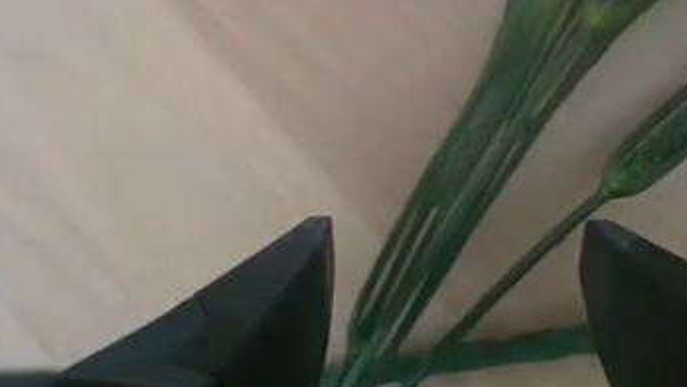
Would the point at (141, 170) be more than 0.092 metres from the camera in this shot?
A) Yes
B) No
A)
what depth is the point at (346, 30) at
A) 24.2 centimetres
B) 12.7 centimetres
B)
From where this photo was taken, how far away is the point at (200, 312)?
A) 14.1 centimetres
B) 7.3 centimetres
B)
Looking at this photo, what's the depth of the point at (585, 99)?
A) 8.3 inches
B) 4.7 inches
B)
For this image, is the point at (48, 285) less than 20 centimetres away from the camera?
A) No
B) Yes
B)
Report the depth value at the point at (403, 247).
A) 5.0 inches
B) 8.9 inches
A)
